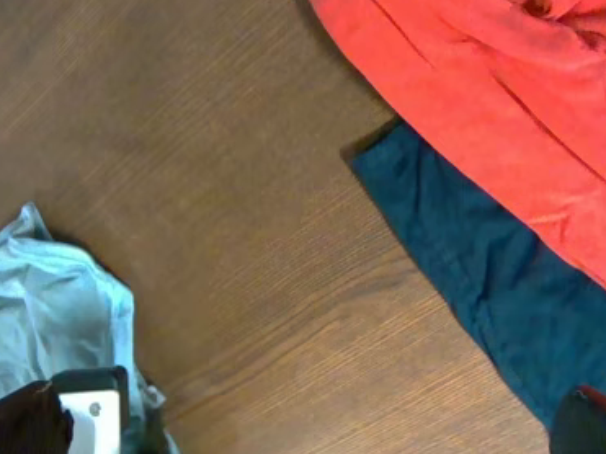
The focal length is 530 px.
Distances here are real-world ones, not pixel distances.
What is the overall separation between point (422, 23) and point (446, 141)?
6.9 cm

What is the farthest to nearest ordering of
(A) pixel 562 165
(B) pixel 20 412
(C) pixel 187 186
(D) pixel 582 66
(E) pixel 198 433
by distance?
1. (E) pixel 198 433
2. (C) pixel 187 186
3. (A) pixel 562 165
4. (D) pixel 582 66
5. (B) pixel 20 412

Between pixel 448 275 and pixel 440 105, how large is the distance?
0.108 metres

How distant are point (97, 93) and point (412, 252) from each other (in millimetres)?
263

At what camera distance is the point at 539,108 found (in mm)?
287

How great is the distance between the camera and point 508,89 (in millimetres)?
294

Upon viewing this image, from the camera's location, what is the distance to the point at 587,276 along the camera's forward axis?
1.015 ft

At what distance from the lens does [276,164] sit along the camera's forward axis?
0.370 metres

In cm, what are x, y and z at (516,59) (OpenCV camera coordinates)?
(11.8, -9.2, 28.7)

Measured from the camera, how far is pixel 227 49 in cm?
36.9

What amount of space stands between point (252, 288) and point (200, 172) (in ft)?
0.304

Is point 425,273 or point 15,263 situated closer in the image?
point 425,273

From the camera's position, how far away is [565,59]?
0.274 metres

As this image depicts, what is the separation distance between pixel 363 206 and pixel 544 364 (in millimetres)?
150

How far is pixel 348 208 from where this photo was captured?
0.361m

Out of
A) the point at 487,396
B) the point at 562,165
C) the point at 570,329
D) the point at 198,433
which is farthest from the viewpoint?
the point at 198,433

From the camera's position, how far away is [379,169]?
13.50 inches

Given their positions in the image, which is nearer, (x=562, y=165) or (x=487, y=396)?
(x=562, y=165)

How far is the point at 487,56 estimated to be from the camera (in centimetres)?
29.5

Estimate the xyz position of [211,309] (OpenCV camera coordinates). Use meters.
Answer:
(-0.068, 0.062, 0.399)

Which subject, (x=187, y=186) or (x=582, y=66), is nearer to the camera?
(x=582, y=66)

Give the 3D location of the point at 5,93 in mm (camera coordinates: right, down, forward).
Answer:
(-239, -108, 426)

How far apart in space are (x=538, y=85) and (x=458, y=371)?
189 millimetres
